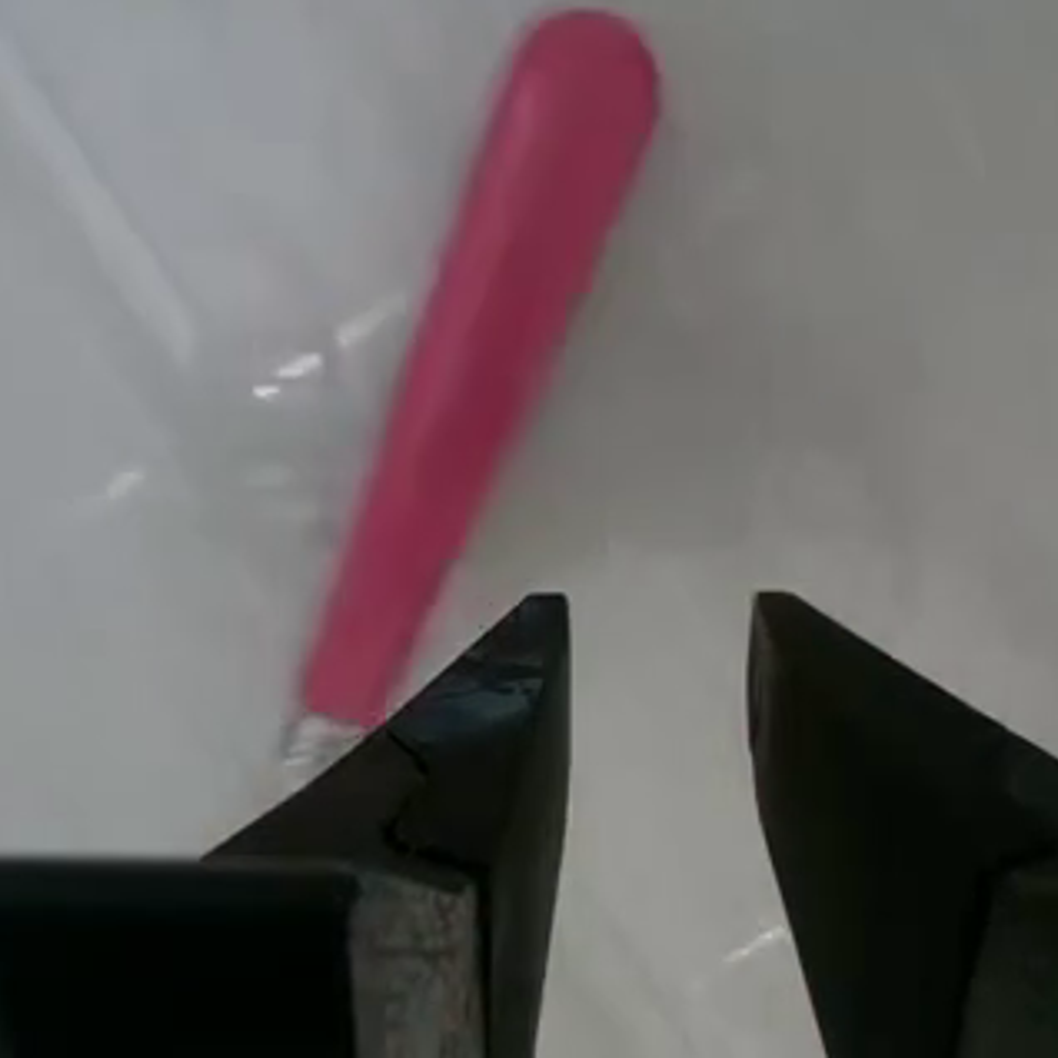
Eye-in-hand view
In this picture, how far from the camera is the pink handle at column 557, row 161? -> about 134 millimetres
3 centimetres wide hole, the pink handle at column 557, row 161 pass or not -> yes
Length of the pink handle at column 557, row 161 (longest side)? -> about 99 millimetres
